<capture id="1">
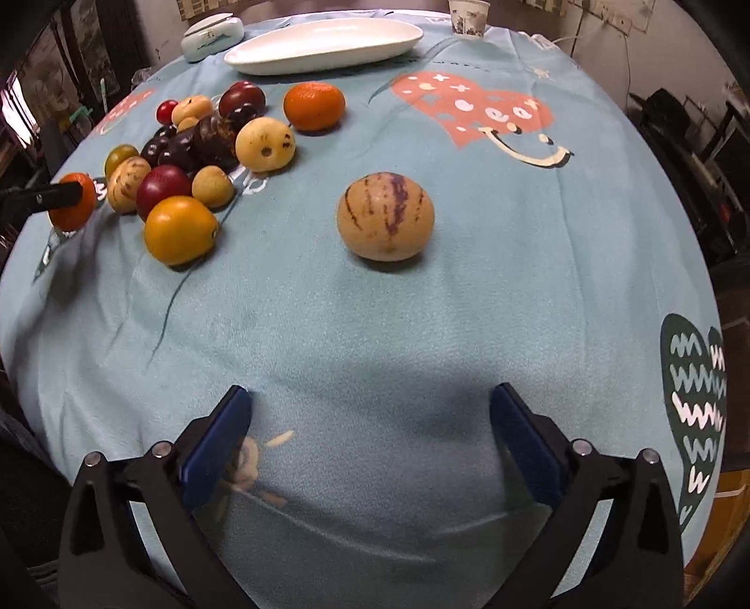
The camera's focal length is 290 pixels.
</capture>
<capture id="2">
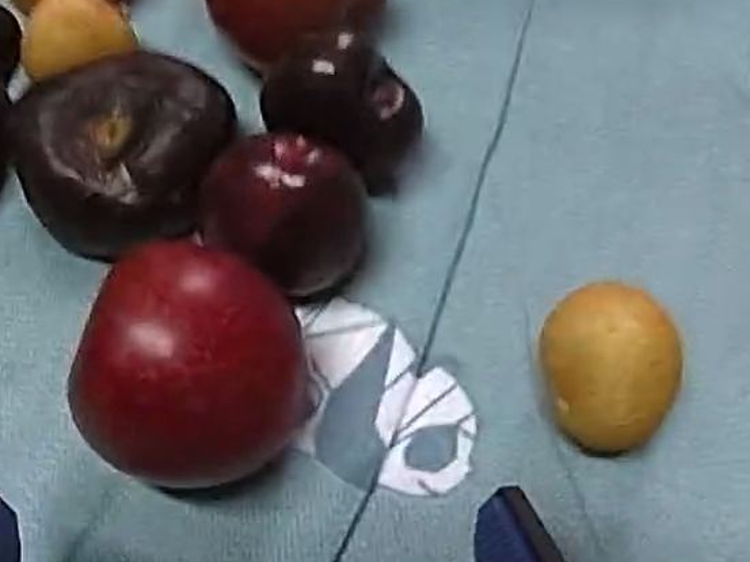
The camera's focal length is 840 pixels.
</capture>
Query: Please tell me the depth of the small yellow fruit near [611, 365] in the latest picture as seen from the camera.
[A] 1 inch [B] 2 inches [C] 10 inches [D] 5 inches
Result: D
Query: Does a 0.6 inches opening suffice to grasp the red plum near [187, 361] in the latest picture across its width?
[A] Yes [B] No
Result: B
